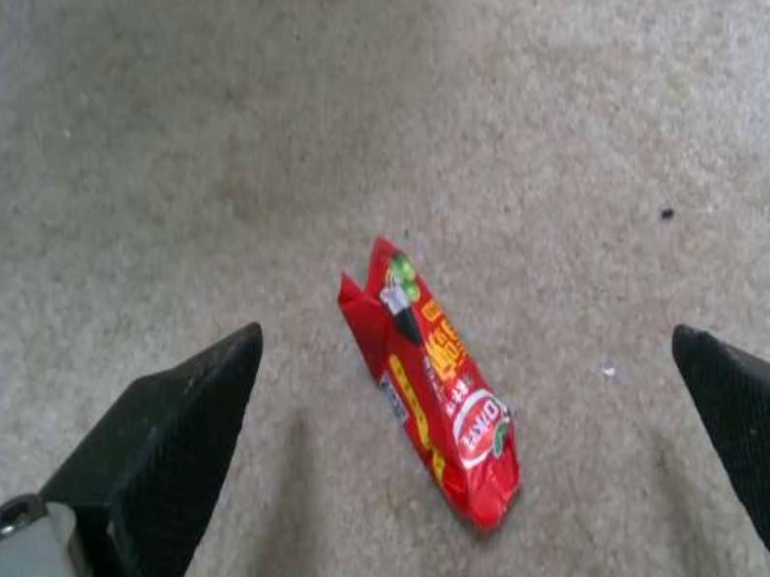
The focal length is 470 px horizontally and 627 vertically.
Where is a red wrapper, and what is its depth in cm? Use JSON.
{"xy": [453, 418], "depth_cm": 15.2}
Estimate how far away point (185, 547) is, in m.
0.087
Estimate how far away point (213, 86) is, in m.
0.216
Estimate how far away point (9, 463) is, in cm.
15.0
